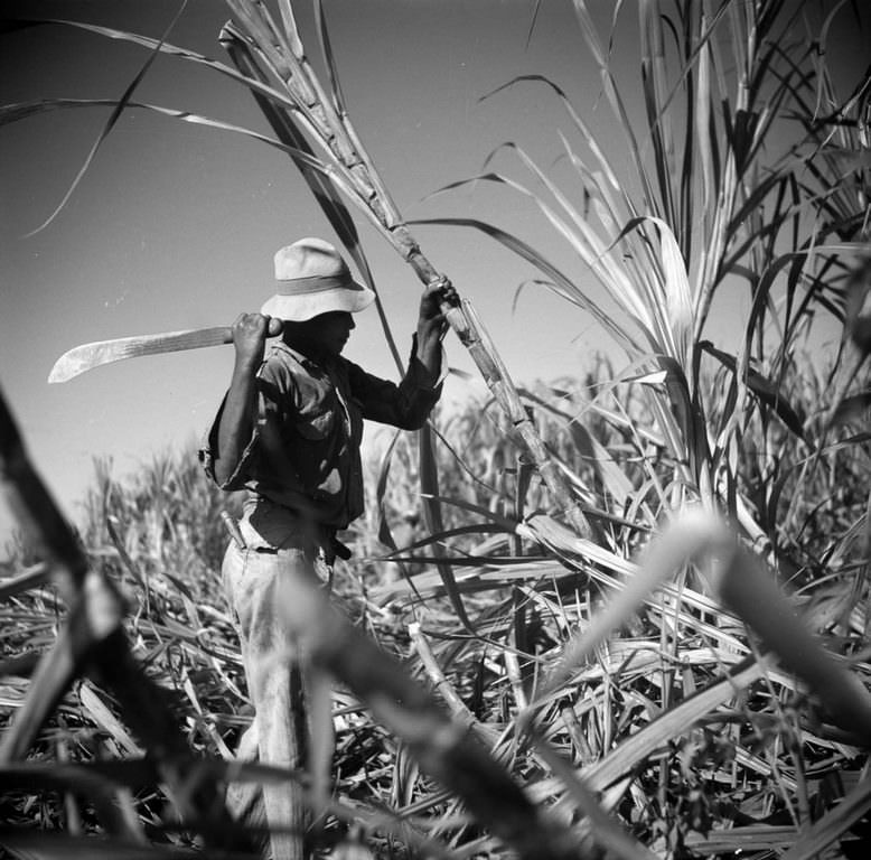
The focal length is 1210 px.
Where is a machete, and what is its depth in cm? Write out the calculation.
Pixel: (136, 348)
Opposite edges: (53, 368), (230, 330)
Size in pixels = sqrt((230 - 53)^2 + (368 - 330)^2) = 181 px
Physical size ≈ 42.3 cm
Depth = focal length * physical size / size in pixels = 1210 * 42.3 / 181 = 282.8 cm
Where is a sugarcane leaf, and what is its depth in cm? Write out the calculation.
Pixel: (306, 168)
Opposite edges: (232, 27), (400, 366)
Size in pixels = sqrt((400 - 232)^2 + (366 - 27)^2) = 378 px
Physical size ≈ 98.6 cm
Depth = focal length * physical size / size in pixels = 1210 * 98.6 / 378 = 315.6 cm
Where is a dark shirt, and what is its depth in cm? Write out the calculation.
Pixel: (318, 430)
Opposite edges: (222, 488), (421, 365)
Size in pixels = sqrt((421 - 222)^2 + (488 - 365)^2) = 234 px
Physical size ≈ 59.8 cm
Depth = focal length * physical size / size in pixels = 1210 * 59.8 / 234 = 309.2 cm
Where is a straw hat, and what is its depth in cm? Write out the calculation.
Pixel: (314, 282)
Opposite edges: (275, 280), (374, 293)
Size in pixels = sqrt((374 - 275)^2 + (293 - 280)^2) = 100 px
Physical size ≈ 25.3 cm
Depth = focal length * physical size / size in pixels = 1210 * 25.3 / 100 = 306.1 cm
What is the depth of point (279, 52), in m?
3.07
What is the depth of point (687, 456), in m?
3.04
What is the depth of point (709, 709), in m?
2.33
